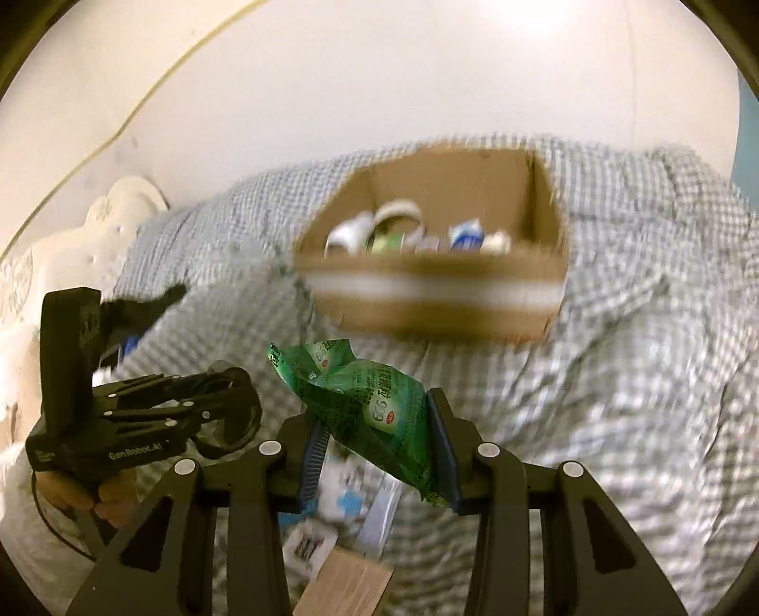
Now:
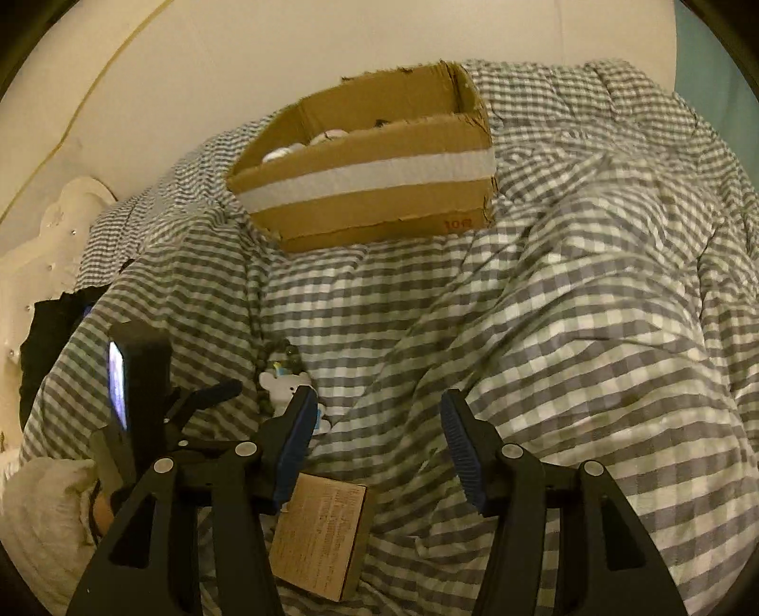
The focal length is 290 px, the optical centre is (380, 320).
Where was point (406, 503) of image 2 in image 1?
[424, 585]
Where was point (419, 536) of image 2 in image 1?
[429, 608]
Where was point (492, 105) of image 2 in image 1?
[561, 194]
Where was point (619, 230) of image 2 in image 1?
[660, 381]
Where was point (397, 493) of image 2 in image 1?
[418, 577]
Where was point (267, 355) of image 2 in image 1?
hidden
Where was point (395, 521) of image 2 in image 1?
[411, 595]
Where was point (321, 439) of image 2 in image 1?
[359, 522]
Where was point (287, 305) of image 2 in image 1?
hidden
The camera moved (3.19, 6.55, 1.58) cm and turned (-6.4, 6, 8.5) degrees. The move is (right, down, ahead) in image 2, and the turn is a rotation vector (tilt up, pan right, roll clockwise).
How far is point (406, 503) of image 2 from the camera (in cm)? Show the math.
Same point in image 1: (424, 585)
Lens distortion: too large to triangulate
Depth by eye: about 18.1 cm
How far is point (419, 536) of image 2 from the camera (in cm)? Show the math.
Same point in image 1: (429, 608)
Lens distortion: too large to triangulate
Depth by eye: about 15.8 cm
